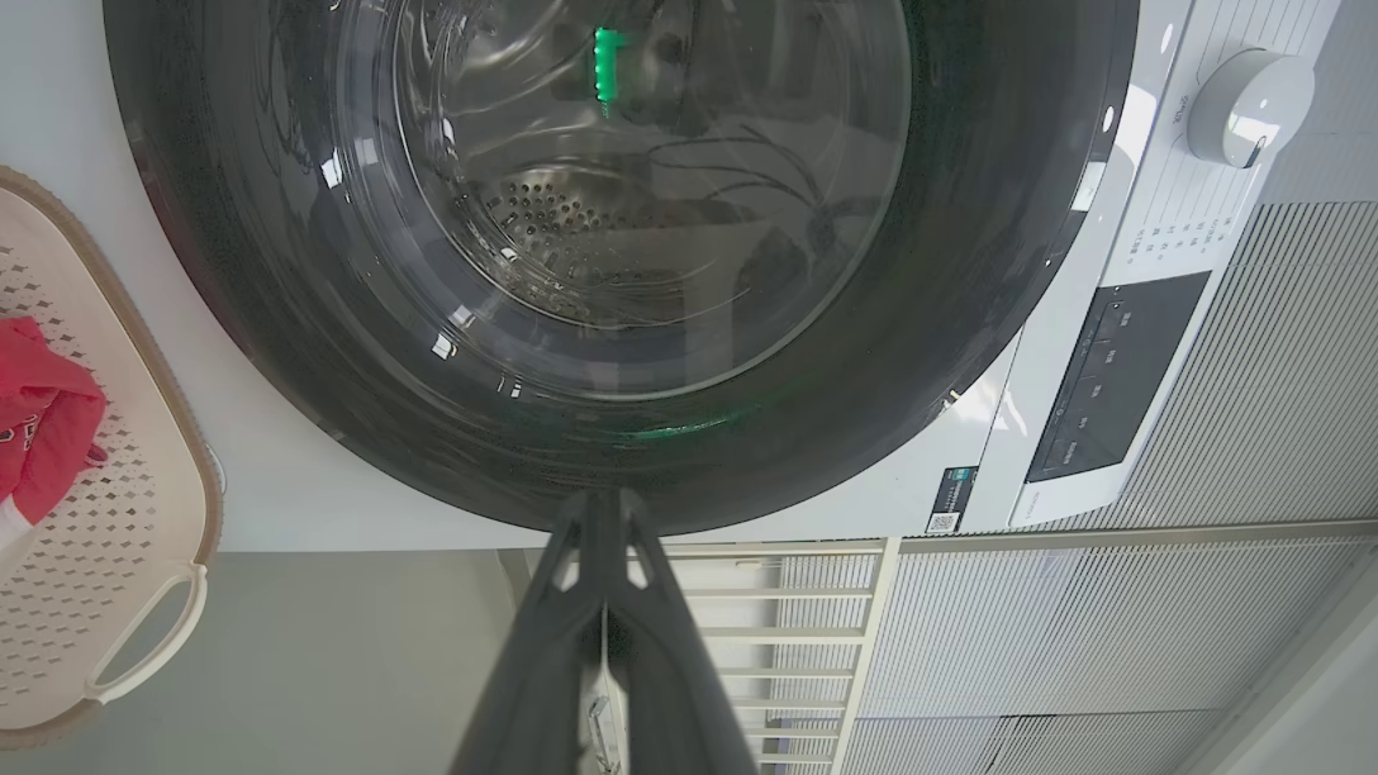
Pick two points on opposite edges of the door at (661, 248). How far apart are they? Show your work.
True span ≈ 49.5 cm
Edges: (174, 248), (1067, 248)
Apparent span = 1067 − 174 = 893 px
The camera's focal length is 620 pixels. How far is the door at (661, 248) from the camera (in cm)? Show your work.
Depth = focal length × true span ÷ apparent span = 620 × 49.5 ÷ 893 = 34.4 cm
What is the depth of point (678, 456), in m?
0.420
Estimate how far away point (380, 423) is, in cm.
41.0
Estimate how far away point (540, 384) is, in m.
0.424
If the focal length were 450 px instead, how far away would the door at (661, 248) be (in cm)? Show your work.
Depth = focal length × true span ÷ apparent span = 450 × 49.5 ÷ 893 = 24.9 cm
